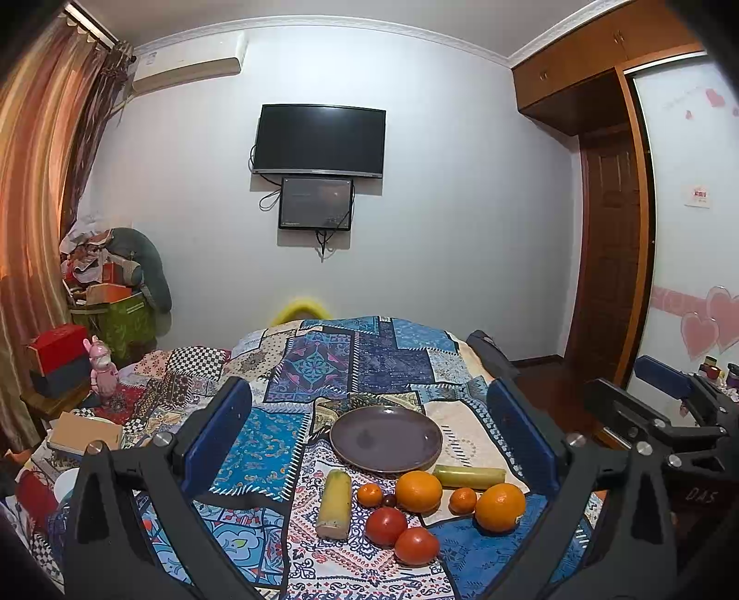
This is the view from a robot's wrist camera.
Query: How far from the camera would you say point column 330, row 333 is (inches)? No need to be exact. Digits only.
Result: 33
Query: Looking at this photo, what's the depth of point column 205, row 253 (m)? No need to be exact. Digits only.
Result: 1.44
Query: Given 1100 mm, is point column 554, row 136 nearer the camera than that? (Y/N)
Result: N
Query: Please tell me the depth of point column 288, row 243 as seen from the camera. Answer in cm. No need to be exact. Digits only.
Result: 153
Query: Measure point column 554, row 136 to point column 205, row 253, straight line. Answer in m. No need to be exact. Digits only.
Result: 2.70
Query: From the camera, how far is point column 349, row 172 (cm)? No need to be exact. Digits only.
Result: 144
